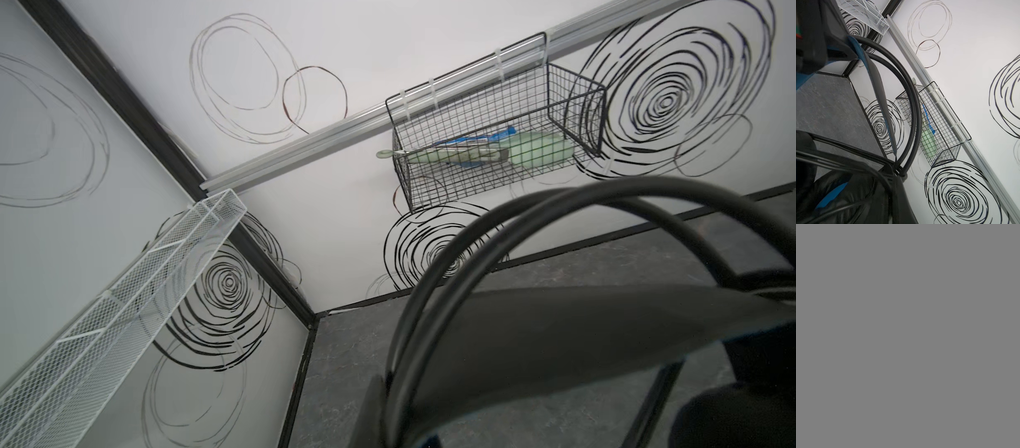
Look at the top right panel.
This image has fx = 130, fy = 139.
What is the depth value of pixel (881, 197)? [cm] It's about 6.9 centimetres away.
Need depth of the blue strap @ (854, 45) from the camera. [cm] I'd say 11.7 centimetres.
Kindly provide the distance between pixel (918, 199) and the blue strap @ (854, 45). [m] I'd say 0.749 metres.
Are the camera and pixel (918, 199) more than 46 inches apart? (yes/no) no
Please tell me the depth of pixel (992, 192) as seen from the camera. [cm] Approximately 53.7 centimetres.
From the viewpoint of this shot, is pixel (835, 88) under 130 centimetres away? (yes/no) yes
